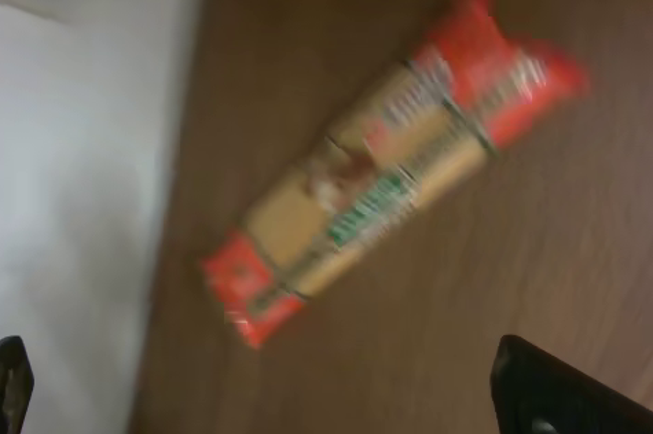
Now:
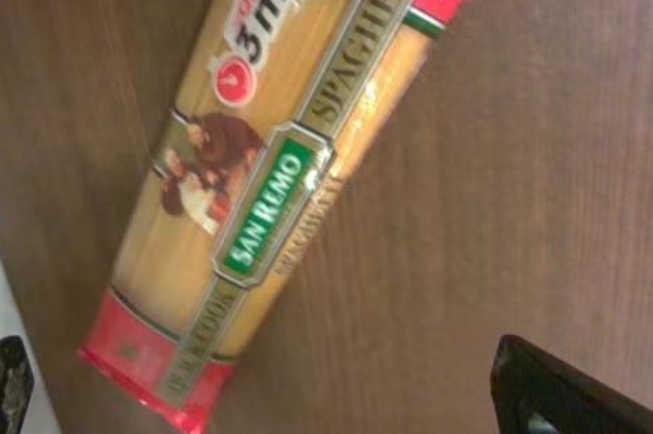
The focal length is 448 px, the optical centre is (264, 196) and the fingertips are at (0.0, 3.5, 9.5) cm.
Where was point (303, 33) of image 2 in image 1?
[424, 126]
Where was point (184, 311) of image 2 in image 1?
[289, 256]
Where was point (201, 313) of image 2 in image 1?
[299, 260]
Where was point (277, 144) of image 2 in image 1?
[386, 175]
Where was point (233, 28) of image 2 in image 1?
[384, 108]
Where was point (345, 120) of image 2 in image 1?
[428, 175]
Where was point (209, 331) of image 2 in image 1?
[298, 274]
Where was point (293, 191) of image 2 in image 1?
[385, 203]
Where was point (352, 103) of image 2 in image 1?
[433, 168]
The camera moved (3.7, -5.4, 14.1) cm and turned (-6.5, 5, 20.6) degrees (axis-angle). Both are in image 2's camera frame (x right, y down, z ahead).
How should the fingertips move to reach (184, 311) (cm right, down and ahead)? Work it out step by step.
Match in image 1: (289, 256)
Lens distortion: small
With the camera's turn undone = (289, 256) rotated by (6.5, -5, -20.6) degrees = (261, 200)
Shift in y = 200 - 311 = -111 px
Pixels from centre = 200 - 196 = 4 px
Depth = (focal length * move down - pixels from centre * move ahead) / shift = (448 * (-5.4) - 4 * 14.1) / (-111) = (-2419.2 - 56.4) / (-111) = -2475.6 / (-111) = 22.3 cm
Right of the camera = (x - centre x) * depth / focal length = (184 - 264) * 22.3 / 448 = -4.0 cm
Down from the camera = (y - centre y) * depth / focal length = (311 - 196) * 22.3 / 448 = 5.7 cm
Offset = (right, down, depth) - fingertips = (-4.0, 5.7, 22.3) - (0.0, 3.5, 9.5) = (-4.0, 2.2, 12.8) cm
Is that point where the fingertips would close? no
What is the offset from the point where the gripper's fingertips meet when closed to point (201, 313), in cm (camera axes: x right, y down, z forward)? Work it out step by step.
Match in image 1: (299, 260)
Lens distortion: small
With the camera's turn undone = (299, 260) rotated by (6.5, -5, -20.6) degrees = (272, 200)
Shift in y = 200 - 313 = -113 px
Pixels from centre = 200 - 196 = 4 px
Depth = (focal length * move down - pixels from centre * move ahead) / shift = (448 * (-5.4) - 4 * 14.1) / (-113) = (-2419.2 - 56.4) / (-113) = -2475.6 / (-113) = 21.9 cm
Right of the camera = (x - centre x) * depth / focal length = (201 - 264) * 21.9 / 448 = -3.1 cm
Down from the camera = (y - centre y) * depth / focal length = (313 - 196) * 21.9 / 448 = 5.7 cm
Offset = (right, down, depth) - fingertips = (-3.1, 5.7, 21.9) - (0.0, 3.5, 9.5) = (-3.1, 2.2, 12.4) cm
Is that point where the fingertips would close? no
